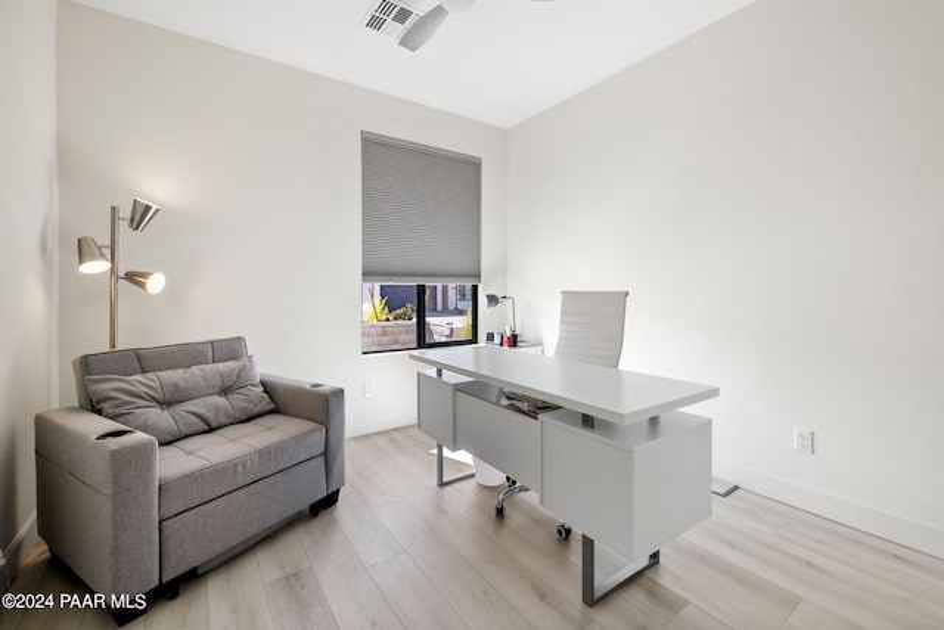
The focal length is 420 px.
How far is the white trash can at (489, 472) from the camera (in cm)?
266.2
